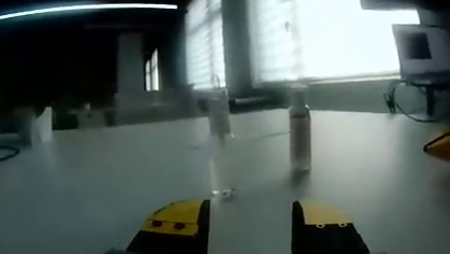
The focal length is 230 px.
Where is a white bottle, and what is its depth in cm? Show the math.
Location: (300, 113)
Endpoints: (299, 85), (301, 171)
Apparent span = sqrt((301 - 299)^2 + (171 - 85)^2) = 86 px
Physical span: about 12.0 cm
Depth = focal length * physical span / apparent span = 230 * 12.0 / 86 = 32.1 cm
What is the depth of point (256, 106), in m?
2.042
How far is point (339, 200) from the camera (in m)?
0.220
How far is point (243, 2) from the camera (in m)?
2.569
